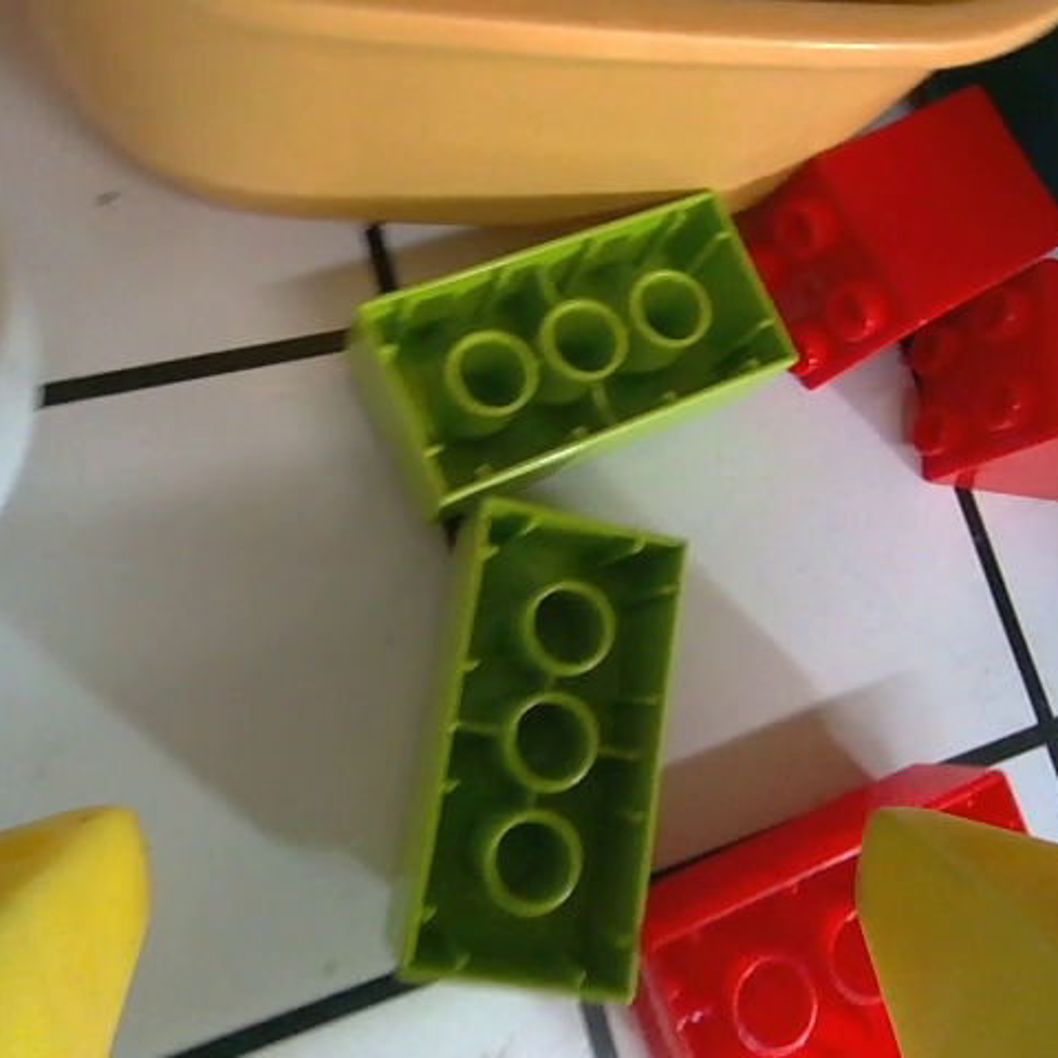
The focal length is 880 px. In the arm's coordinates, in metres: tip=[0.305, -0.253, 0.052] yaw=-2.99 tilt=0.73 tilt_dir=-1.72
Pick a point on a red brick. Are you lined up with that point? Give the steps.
Red brick: pixel (754, 973)
Where the gripper would land, going straight down: (450, 827)
Error right in the image ≈ 0.042 m
Error up in the image ≈ -0.021 m
Image right, in the arm's axes = (cos(yaw), sin(yaw)) = (cos(-2.99), sin(-2.99)) = (-0.989, -0.151)
Image up, in the arm's axes = (-sin(yaw), cos(yaw)) = (0.151, -0.989)
Move = error right * image right + error up * image up = 0.042 * (-0.989, -0.151) + (-0.021) * (0.151, -0.989) = (-0.045, 0.014) m
Goal = tip + move = (0.305, -0.253) + (-0.045, 0.014) = (0.260, -0.239) m
Length of the move = sqrt((-0.045)^2 + 0.014^2) = 0.047 m
Lined up (within 0.02 m)? 0.047 >= 0.02, so no
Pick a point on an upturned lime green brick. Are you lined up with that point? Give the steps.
Upturned lime green brick: pixel (547, 750)
Where the gripper would land, going straight down: (450, 827)
Error right in the image ≈ 0.014 m
Error up in the image ≈ 0.010 m
Image right, in the arm's axes = (cos(yaw), sin(yaw)) = (cos(-2.99), sin(-2.99)) = (-0.989, -0.151)
Image up, in the arm's axes = (-sin(yaw), cos(yaw)) = (0.151, -0.989)
Move = error right * image right + error up * image up = 0.014 * (-0.989, -0.151) + 0.010 * (0.151, -0.989) = (-0.012, -0.012) m
Goal = tip + move = (0.305, -0.253) + (-0.012, -0.012) = (0.293, -0.265) m
Length of the move = sqrt((-0.012)^2 + (-0.012)^2) = 0.017 m
Lined up (within 0.02 m)? 0.017 < 0.02, so yes
